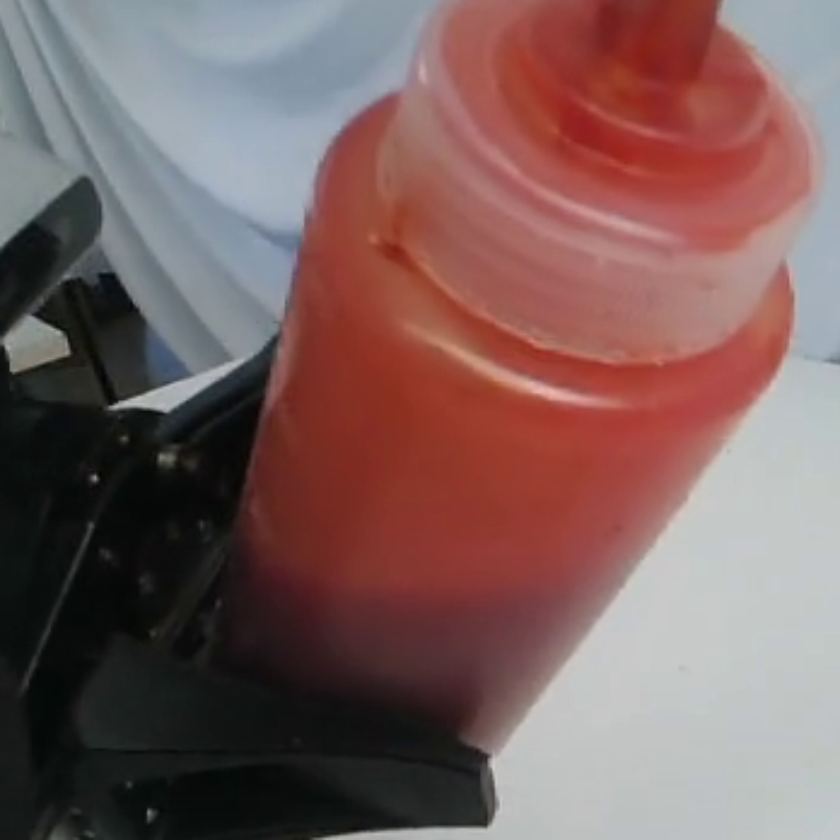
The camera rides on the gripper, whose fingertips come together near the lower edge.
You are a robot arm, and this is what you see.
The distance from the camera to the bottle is 125 mm.
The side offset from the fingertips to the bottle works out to 4 mm to the right.
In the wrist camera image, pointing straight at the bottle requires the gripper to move up.
